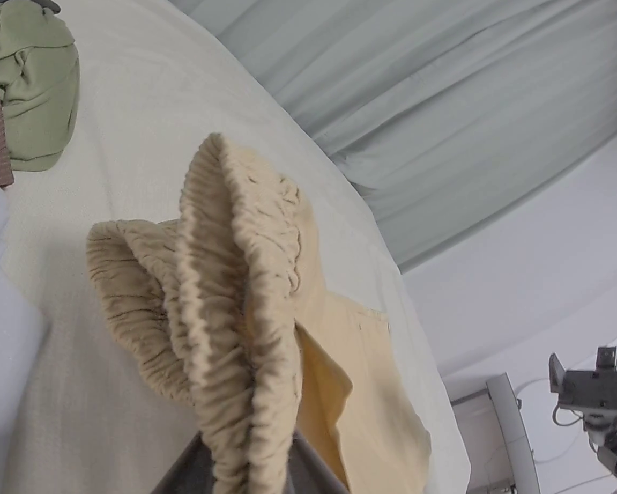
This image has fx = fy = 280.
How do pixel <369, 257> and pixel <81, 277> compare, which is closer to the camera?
Pixel <81, 277>, it seems.

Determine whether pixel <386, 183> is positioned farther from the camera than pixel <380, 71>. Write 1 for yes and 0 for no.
1

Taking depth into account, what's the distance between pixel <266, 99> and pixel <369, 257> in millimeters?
roughly 611 mm

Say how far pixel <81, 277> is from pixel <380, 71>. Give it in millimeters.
~1353 mm

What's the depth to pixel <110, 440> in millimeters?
Maybe 80 mm.

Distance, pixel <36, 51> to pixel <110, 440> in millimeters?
I get 215 mm.

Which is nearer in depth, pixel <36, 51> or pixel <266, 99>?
Looks like pixel <36, 51>.

